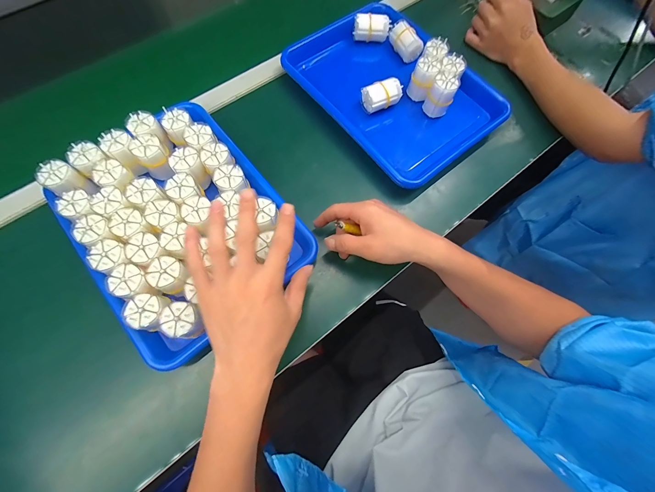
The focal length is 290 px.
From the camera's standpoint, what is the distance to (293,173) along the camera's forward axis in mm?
449

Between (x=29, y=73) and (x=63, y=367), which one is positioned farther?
(x=29, y=73)

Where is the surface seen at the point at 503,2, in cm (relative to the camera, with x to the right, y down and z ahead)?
(30.4, -41.9, 49.5)

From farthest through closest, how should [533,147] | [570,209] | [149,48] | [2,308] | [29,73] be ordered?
[29,73]
[149,48]
[570,209]
[533,147]
[2,308]

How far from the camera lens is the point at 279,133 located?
0.47 meters

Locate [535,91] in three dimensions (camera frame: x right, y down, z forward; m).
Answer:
(0.365, -0.270, 0.503)

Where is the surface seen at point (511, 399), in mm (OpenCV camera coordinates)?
(217, 180, 339)

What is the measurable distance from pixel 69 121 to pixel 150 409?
4.348ft

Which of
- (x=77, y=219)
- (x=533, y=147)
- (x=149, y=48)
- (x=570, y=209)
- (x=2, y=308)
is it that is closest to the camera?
(x=77, y=219)

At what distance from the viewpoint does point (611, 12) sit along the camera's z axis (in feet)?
2.09

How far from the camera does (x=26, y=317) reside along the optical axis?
40.1cm

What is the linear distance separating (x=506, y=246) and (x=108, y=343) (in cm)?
89.8

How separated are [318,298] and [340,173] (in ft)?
0.65

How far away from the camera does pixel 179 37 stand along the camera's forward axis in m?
0.98

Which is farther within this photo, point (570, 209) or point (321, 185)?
point (570, 209)

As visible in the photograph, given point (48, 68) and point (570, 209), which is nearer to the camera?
point (570, 209)

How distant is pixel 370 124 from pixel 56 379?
618 millimetres

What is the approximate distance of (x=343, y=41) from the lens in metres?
0.54

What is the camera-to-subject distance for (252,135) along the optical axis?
0.48 meters

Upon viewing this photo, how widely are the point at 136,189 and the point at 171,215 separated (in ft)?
0.20

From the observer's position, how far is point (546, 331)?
0.35 meters

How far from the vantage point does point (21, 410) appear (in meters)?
0.38

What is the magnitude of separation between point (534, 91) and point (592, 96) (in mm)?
89
